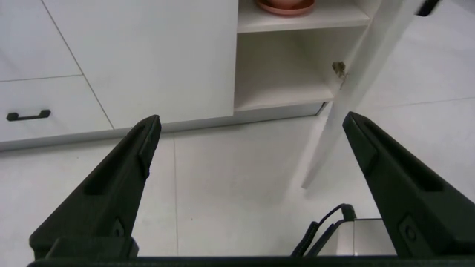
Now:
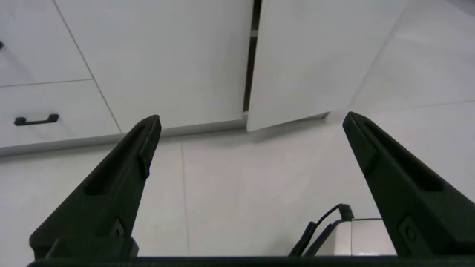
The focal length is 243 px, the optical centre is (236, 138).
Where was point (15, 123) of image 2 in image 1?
[8, 118]
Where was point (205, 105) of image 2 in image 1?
[196, 102]
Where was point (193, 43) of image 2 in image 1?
[180, 39]
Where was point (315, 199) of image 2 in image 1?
[305, 195]
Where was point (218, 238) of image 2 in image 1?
[207, 233]
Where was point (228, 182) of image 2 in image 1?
[218, 178]
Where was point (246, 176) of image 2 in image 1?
[237, 173]
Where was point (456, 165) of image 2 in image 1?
[448, 162]
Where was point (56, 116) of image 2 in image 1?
[48, 111]
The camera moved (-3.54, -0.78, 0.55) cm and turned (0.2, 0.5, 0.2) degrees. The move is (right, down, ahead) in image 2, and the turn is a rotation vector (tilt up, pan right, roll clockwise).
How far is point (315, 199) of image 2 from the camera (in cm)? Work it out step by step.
Same point in image 1: (305, 195)
Lens distortion: small
With the camera's turn undone = (305, 195) rotated by (-0.2, -0.5, -0.2) degrees = (303, 196)
Parallax in x = 303 − 315 = -12 px
Pixels from centre = 303 − 236 = 67 px
Depth = (focal length × move right − pixels from centre × move ahead) ÷ parallax = (243 × (-3.54) − 67 × 0.55) ÷ (-12) = (-860.22 − 36.85) ÷ (-12) = -897.07 ÷ (-12) = 74.8 cm
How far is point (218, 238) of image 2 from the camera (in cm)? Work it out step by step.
Same point in image 1: (207, 233)
Lens distortion: small
With the camera's turn undone = (207, 233) rotated by (-0.2, -0.5, -0.2) degrees = (205, 234)
Parallax in x = 205 − 218 = -13 px
Pixels from centre = 205 − 236 = -31 px
Depth = (focal length × move right − pixels from centre × move ahead) ÷ parallax = (243 × (-3.54) − (-31) × 0.55) ÷ (-13) = (-860.22 − (-17.05)) ÷ (-13) = -843.17 ÷ (-13) = 64.9 cm
